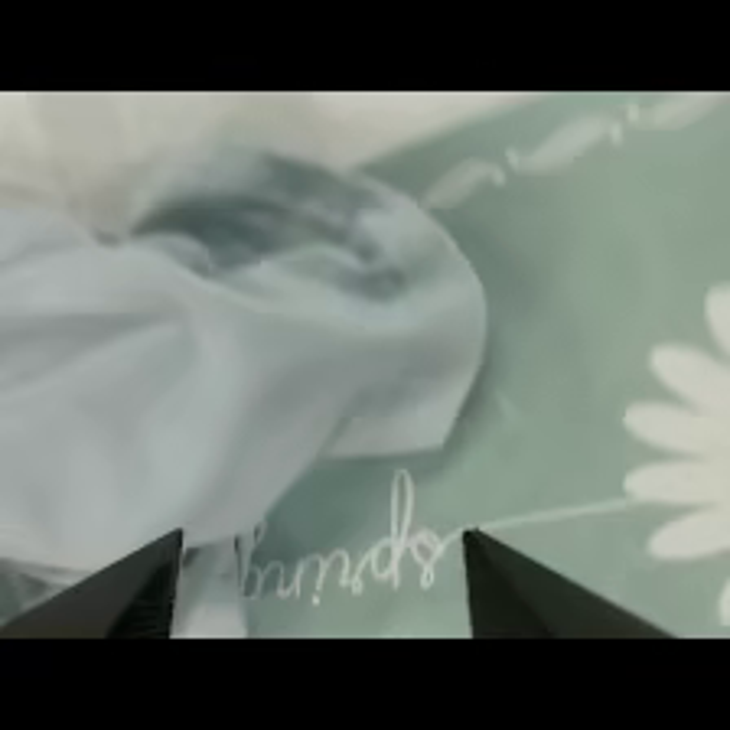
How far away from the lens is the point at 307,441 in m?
0.30

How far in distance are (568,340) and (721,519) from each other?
0.239 ft

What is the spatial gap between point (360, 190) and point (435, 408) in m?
0.08

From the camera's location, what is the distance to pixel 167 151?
293 mm

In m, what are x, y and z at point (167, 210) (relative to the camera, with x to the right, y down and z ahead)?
(-0.060, -0.078, 0.299)

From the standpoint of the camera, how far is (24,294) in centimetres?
32.7

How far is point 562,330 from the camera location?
24.4 centimetres

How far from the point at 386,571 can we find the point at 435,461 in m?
0.05

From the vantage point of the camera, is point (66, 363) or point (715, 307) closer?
point (715, 307)

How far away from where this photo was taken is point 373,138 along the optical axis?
25.8cm

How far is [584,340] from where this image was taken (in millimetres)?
242

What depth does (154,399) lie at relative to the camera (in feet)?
1.04

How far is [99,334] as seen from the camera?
0.32 metres

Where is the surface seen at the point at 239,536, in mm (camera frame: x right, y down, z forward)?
(-34, 57, 323)

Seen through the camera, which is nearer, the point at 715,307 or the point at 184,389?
the point at 715,307

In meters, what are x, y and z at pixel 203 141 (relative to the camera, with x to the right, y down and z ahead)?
(-0.043, -0.101, 0.285)

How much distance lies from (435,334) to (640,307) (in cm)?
6.6

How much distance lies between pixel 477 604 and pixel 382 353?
111mm

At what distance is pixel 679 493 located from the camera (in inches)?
9.37

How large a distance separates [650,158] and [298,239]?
12.1cm
